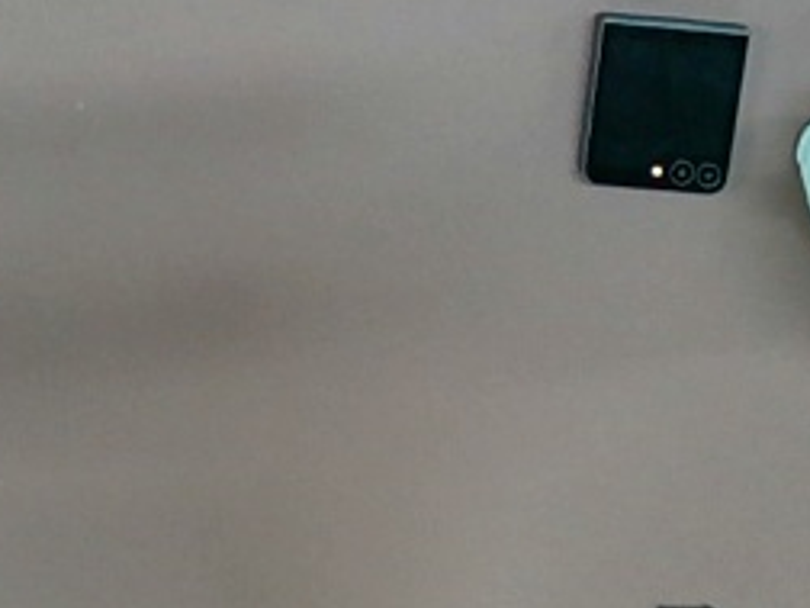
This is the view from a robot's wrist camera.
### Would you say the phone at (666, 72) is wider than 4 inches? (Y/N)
N.

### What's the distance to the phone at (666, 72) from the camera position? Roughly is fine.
Approximately 24 inches.

